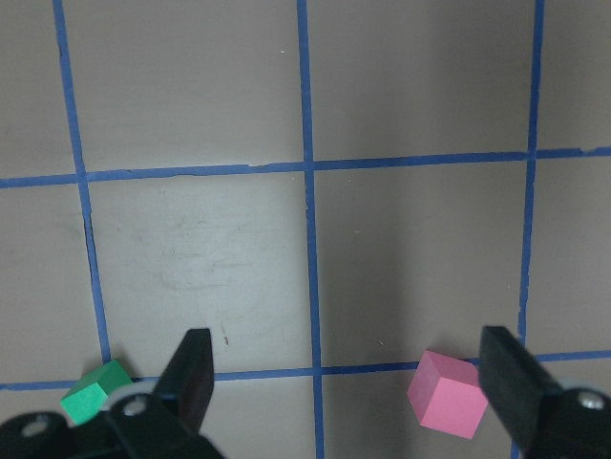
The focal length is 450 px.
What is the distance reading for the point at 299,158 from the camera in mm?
473

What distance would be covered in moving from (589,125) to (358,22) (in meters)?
0.270

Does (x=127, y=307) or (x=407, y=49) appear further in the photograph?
(x=127, y=307)

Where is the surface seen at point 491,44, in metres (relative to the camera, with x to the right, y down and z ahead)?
(0.182, -0.188, 0.456)

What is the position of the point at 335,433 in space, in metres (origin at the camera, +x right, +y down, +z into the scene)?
(0.027, 0.248, 0.539)

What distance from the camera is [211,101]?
1.504 ft

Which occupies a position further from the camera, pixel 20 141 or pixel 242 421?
pixel 242 421

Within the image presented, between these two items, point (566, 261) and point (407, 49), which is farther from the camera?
point (566, 261)

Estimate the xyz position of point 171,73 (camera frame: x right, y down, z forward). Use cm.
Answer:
(-14.4, -15.6, 45.2)

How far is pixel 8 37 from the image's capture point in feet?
1.441

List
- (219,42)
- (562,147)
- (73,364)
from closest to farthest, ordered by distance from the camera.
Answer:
(219,42) → (562,147) → (73,364)

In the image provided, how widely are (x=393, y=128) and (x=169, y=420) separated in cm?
41.7

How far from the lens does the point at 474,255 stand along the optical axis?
501mm

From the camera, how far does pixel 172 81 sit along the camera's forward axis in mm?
453

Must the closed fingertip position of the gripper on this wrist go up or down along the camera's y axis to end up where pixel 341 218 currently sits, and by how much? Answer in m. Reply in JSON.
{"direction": "up", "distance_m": 0.049}

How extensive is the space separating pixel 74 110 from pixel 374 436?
1.634 ft

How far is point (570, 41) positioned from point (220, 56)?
36.0 centimetres

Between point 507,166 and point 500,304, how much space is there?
6.19 inches

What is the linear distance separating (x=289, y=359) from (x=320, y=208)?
0.179 meters

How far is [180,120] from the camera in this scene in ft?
1.513

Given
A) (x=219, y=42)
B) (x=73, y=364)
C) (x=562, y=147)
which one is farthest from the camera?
(x=73, y=364)

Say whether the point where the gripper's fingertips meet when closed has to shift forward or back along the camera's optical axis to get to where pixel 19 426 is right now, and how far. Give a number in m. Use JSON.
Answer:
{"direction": "back", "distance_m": 0.068}

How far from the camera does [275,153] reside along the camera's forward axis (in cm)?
47.1

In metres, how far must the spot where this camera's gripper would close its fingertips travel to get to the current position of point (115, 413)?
0.083

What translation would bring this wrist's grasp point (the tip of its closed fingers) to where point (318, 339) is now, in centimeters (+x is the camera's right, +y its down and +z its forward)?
(-0.6, 9.0, 35.5)

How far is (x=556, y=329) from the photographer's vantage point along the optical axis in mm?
522

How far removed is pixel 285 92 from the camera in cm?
45.9
